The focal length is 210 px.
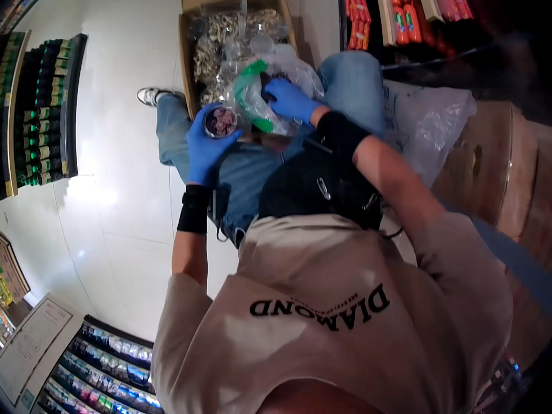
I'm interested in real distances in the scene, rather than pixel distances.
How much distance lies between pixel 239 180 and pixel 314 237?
23.3cm

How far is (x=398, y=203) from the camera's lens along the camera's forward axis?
1.031 ft

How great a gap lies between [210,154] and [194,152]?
1.46 inches

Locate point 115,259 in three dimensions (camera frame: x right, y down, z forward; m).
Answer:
(-1.229, 0.415, 1.261)

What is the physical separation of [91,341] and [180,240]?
233.5cm

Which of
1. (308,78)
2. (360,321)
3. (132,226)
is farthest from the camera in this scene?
(132,226)

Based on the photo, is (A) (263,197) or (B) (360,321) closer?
(B) (360,321)

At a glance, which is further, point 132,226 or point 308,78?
point 132,226

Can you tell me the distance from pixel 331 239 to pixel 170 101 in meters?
0.794

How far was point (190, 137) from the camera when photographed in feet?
1.375

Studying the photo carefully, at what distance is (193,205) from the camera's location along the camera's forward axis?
435 mm

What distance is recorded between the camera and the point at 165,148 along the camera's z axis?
1.775 feet

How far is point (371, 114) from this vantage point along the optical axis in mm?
421

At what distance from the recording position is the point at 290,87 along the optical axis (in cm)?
47.5

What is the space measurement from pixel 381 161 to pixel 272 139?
706 mm

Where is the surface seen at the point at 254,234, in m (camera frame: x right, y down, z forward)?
(-0.040, 0.052, 0.406)

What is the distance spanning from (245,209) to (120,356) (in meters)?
2.215

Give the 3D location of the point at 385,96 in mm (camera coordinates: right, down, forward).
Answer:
(310, -304, 474)

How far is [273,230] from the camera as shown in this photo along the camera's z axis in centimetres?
37.9

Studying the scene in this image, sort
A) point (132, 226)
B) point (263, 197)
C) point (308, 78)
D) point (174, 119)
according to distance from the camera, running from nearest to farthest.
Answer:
point (263, 197), point (308, 78), point (174, 119), point (132, 226)

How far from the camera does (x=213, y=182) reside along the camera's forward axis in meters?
0.469

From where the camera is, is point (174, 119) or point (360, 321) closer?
point (360, 321)

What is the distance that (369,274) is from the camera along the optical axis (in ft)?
0.754
